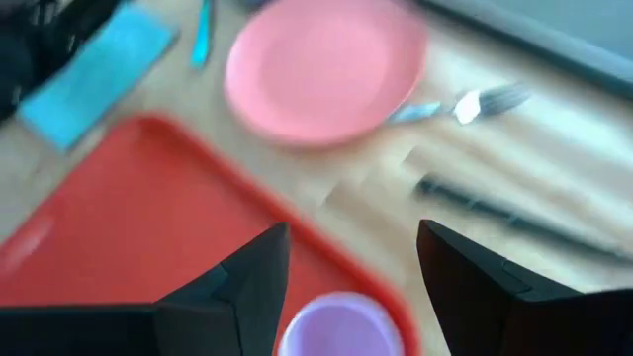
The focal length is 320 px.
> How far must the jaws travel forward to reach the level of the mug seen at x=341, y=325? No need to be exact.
Approx. 9cm.
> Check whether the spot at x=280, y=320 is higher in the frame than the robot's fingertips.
No.
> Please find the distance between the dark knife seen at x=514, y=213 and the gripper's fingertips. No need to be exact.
Approx. 29cm.
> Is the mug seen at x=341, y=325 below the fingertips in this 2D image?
Yes.
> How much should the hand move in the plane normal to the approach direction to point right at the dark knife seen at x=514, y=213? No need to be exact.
19cm right, 9cm down.
